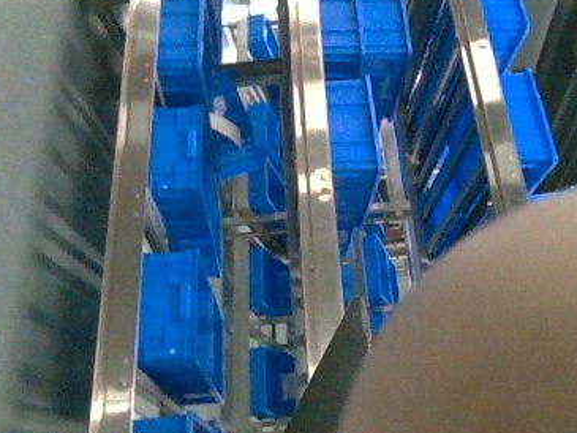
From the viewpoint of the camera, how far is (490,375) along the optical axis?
0.06 metres

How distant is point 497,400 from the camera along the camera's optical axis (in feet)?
0.20

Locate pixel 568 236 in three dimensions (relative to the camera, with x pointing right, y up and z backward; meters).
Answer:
(0.031, -0.002, -0.067)

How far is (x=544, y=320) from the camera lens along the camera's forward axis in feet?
0.21

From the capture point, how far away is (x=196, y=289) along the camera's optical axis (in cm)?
182.2

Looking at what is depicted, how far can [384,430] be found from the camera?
7.1 centimetres

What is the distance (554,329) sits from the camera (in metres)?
0.06

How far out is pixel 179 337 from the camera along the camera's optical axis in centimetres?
175.3

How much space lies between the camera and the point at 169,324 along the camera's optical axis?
176.6 cm

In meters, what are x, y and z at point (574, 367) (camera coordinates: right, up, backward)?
(0.027, -0.014, -0.058)

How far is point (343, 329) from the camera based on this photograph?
11.8cm
